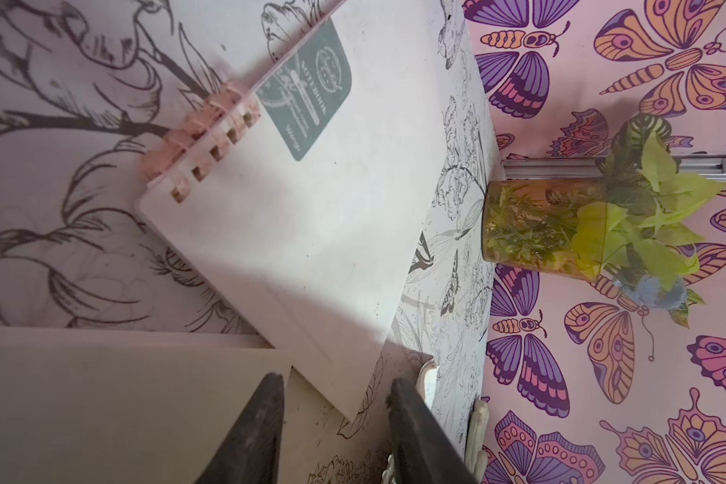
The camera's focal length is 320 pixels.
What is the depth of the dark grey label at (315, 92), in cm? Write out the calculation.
Physical size ≈ 3.4 cm
Edge pixels: (285, 61), (335, 112)
Apparent size = sqrt((335 - 285)^2 + (112 - 61)^2) = 71 px
Distance from the camera = focal length * physical size / apparent size = 320 * 3.4 / 71 = 15.3 cm
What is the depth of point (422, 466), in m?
0.06
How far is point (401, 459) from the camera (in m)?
0.08
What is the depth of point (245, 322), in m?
0.14
